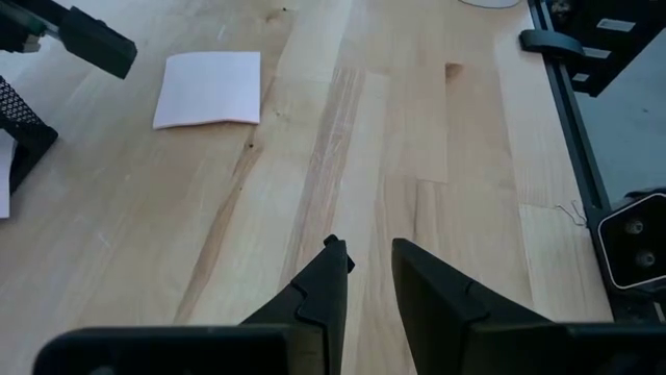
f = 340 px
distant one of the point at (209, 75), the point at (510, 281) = point at (209, 75)
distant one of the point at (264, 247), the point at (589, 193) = point at (589, 193)
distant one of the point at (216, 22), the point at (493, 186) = point at (216, 22)
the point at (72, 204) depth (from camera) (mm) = 198
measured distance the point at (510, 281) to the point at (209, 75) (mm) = 257
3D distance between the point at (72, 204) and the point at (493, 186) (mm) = 264
